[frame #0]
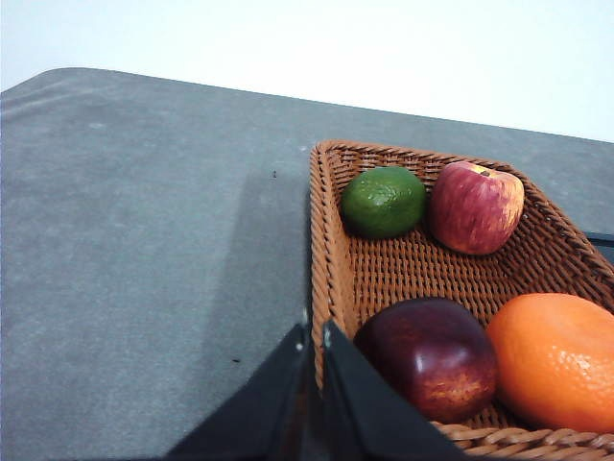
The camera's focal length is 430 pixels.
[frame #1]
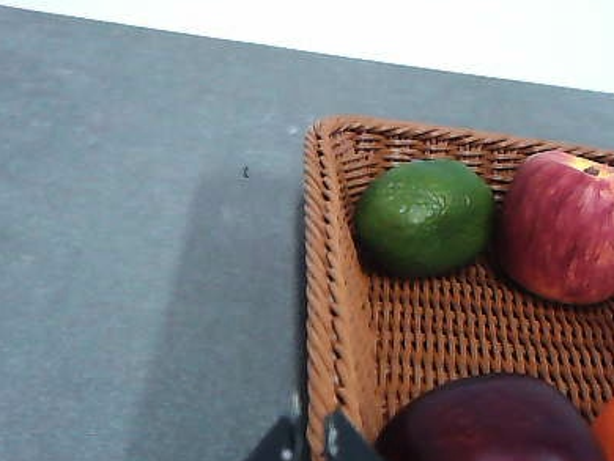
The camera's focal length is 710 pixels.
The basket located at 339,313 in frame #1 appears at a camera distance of 24.2 cm.
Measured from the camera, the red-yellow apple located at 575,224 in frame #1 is 32.8 cm away.
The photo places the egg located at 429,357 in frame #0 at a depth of 19.2 cm.
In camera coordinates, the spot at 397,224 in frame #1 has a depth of 33.5 cm.
